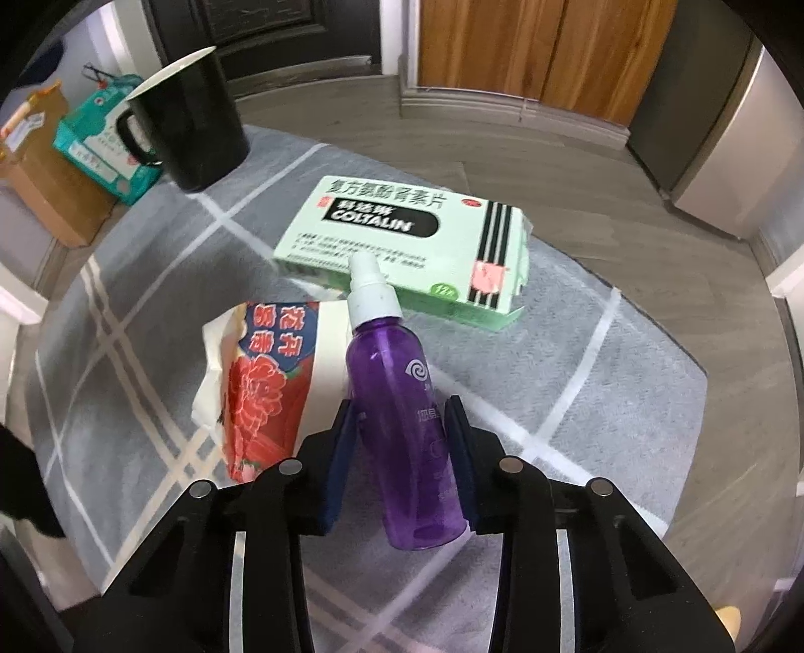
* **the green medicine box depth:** 153 millimetres
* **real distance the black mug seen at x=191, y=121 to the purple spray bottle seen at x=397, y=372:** 233 millimetres
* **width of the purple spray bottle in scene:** 31 millimetres
